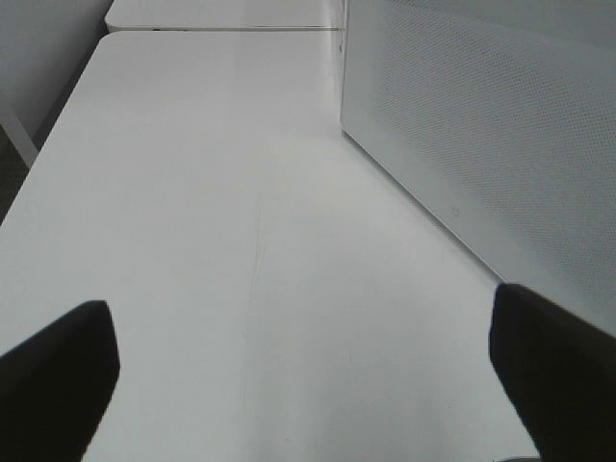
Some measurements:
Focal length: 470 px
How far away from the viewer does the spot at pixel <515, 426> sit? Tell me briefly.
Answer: The spot at pixel <515, 426> sits about 0.341 m away.
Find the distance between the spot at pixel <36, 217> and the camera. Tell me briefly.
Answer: The depth is 0.479 m.
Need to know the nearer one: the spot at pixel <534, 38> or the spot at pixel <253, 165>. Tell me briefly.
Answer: The spot at pixel <534, 38> is closer.
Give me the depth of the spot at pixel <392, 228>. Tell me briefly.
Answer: That's 0.457 m.
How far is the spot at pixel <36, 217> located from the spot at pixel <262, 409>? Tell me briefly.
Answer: Approximately 0.303 m.
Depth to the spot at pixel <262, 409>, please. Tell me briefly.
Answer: Its depth is about 0.352 m.
